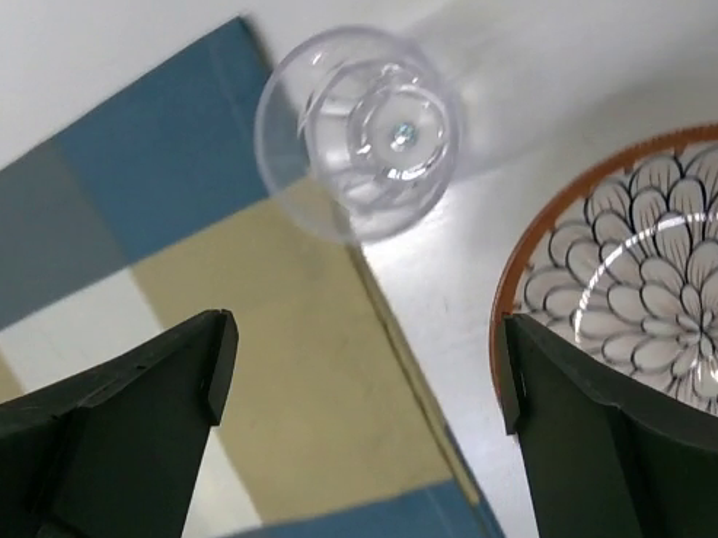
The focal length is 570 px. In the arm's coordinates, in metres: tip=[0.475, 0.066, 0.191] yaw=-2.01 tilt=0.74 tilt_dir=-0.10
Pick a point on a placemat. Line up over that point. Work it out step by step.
Placemat: at (134, 223)
Where the gripper would land: (468, 234)
Error right in the picture ≈ -0.210 m
Error up in the picture ≈ -0.002 m
Picture right, in the arm's axes = (cos(yaw), sin(yaw)) = (cos(-2.01), sin(-2.01)) = (-0.425, -0.905)
Picture up, in the arm's axes = (-sin(yaw), cos(yaw)) = (0.905, -0.425)
Move = error right × picture right + error up × picture up = -0.210 × (-0.425, -0.905) + (-0.002) × (0.905, -0.425) = (0.087, 0.191) m
Goal = tip + move = (0.475, 0.066) + (0.087, 0.191) = (0.562, 0.257) m
Length of the move = √(0.087² + 0.191²) = 0.210 m
Lined up to begin with (within 0.02 m)? 0.210 ≥ 0.02, so no
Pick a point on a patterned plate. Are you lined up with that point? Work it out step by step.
Patterned plate: at (682, 263)
Where the gripper would land: (468, 234)
Error right in the picture ≈ 0.104 m
Error up in the picture ≈ -0.008 m
Picture right, in the arm's axes = (cos(yaw), sin(yaw)) = (cos(-2.01), sin(-2.01)) = (-0.425, -0.905)
Picture up, in the arm's axes = (-sin(yaw), cos(yaw)) = (0.905, -0.425)
Move = error right × picture right + error up × picture up = 0.104 × (-0.425, -0.905) + (-0.008) × (0.905, -0.425) = (-0.051, -0.091) m
Goal = tip + move = (0.475, 0.066) + (-0.051, -0.091) = (0.424, -0.025) m
Length of the move = √((-0.051)² + (-0.091)²) = 0.104 m
Lined up (within 0.02 m)? 0.104 ≥ 0.02, so no
